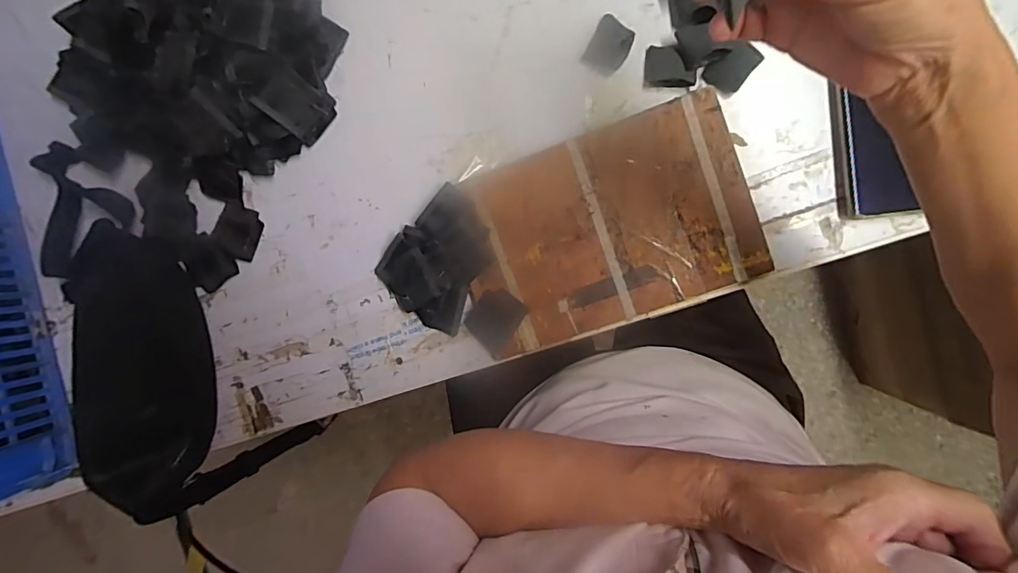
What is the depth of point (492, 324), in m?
0.48
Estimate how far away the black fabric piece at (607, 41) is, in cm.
45.5
